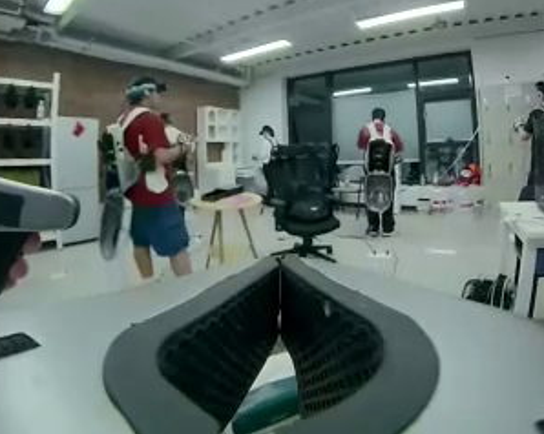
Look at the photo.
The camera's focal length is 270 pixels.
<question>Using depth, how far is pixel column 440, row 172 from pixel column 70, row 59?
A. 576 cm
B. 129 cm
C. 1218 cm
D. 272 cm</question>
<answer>A</answer>
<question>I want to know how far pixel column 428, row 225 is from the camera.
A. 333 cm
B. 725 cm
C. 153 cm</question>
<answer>A</answer>
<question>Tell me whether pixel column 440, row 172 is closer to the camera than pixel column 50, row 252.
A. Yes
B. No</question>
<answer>B</answer>
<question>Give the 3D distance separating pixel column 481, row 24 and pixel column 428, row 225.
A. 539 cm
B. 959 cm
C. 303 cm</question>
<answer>C</answer>
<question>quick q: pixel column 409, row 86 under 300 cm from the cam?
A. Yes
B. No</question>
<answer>B</answer>
